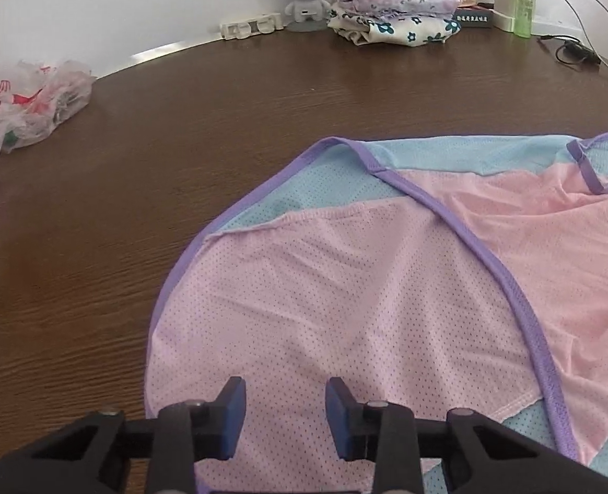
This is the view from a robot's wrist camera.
1. camera to the spot at 401,252 distance pls
Answer in centimeters.
22.3
2. What's the range from the camera to the spot at 261,207 in centimeters?
26.1
3. Can you measure the spot at 189,137 to the spot at 196,419 in centimeters?
31.3
4. depth from camera for the spot at 196,419
Answer in centimeters.
9.2
5. What's the depth to the spot at 244,262 in centimeters?
23.1
6. depth from camera for the spot at 92,192
Answer in centimeters.
31.6
7. Between the spot at 401,252 and the spot at 30,431, what's the distance in centimeters?
24.3
